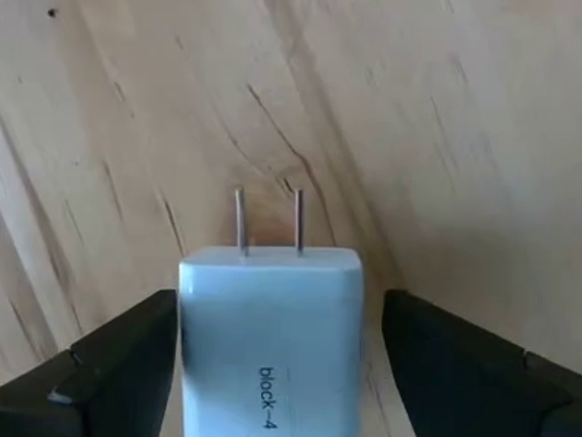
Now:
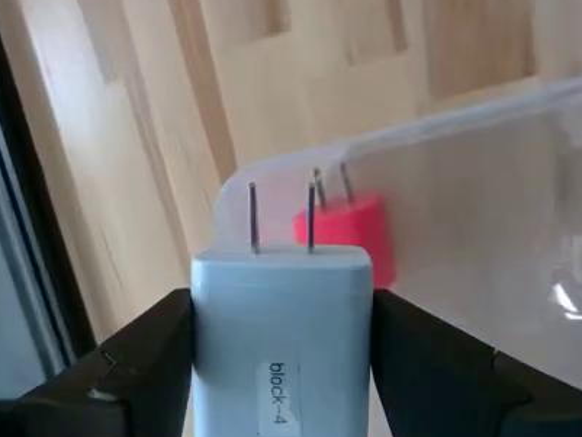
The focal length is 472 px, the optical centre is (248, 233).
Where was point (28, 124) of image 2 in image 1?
out of view
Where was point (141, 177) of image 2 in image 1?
out of view
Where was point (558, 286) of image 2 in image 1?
out of view
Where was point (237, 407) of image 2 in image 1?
moved
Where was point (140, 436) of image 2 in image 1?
on the gripper
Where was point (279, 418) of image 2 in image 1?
moved
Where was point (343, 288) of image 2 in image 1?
moved
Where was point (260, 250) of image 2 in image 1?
moved
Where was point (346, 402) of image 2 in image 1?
moved
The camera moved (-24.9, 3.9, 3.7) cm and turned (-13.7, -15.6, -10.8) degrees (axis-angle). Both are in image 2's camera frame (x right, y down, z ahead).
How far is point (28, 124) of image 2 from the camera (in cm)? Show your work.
Same point in image 1: out of view, so can't triangulate
Depth ≈ 29.5 cm
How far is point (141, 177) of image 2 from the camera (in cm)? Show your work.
Same point in image 1: out of view, so can't triangulate
Depth ≈ 26.7 cm
